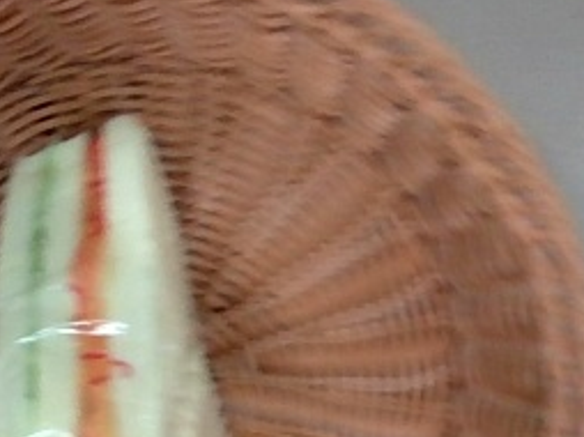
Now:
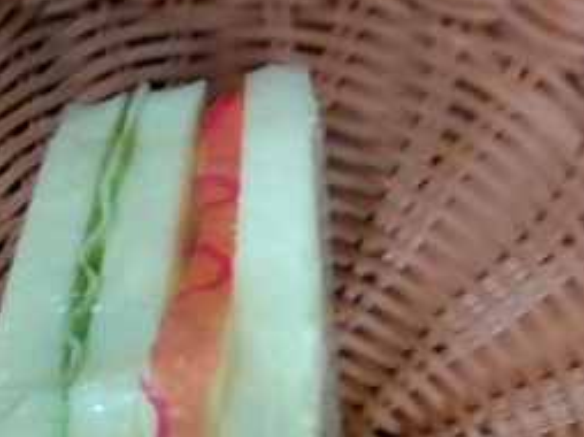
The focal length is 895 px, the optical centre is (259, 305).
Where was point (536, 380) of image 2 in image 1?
[294, 261]
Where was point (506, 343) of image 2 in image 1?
[275, 243]
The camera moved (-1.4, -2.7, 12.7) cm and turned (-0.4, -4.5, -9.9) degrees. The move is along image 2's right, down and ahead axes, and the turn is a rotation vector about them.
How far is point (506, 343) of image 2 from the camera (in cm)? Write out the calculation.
Same point in image 1: (275, 243)
Lens distortion: small
Without the rotation = (275, 243) rotated by (0.4, 4.5, 9.9) degrees = (356, 246)
Disparity in x = 356 - 506 = -150 px
Pixels from centre = 356 - 259 = 97 px
Depth = (focal length * move right - pixels from centre * move ahead) / disparity = (895 * (-1.4) - 97 * 12.7) / (-150) = (-1253 - 1231.9) / (-150) = -2484.9 / (-150) = 16.6 cm
